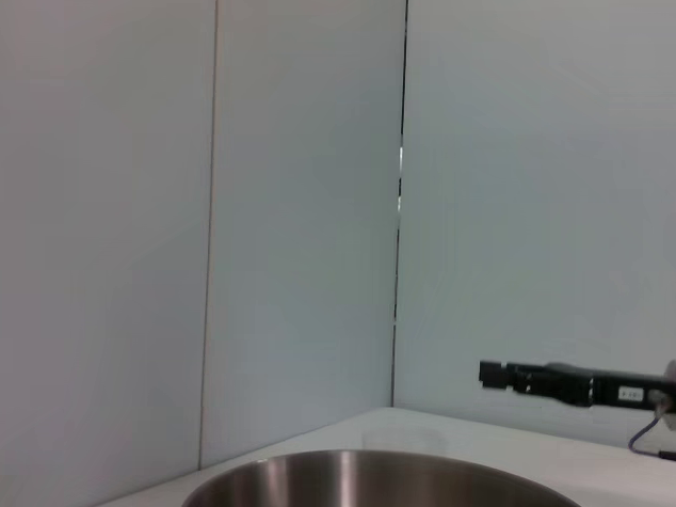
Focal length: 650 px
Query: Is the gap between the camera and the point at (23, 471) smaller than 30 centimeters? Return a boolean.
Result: false
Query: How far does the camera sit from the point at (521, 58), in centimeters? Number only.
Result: 88.7
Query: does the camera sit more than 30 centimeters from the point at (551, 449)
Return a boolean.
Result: true
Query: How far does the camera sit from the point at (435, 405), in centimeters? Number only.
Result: 96.2
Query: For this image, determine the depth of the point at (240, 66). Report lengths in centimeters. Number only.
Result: 70.1
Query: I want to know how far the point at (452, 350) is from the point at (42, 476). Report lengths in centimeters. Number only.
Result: 58.7
